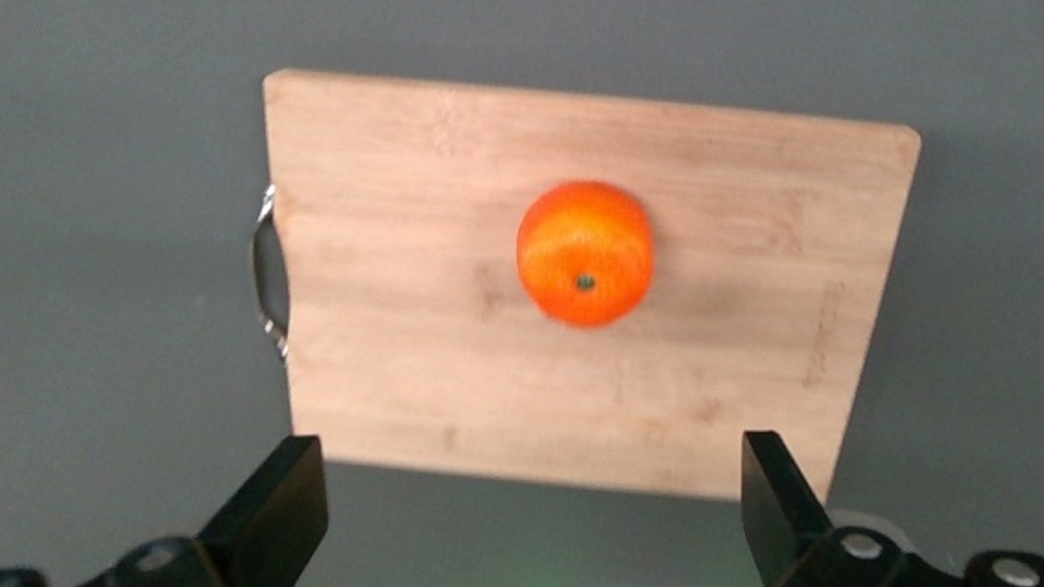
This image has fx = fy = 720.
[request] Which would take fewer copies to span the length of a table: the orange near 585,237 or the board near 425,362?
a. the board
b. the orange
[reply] a
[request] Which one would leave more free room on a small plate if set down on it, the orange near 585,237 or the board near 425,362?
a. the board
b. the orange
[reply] b
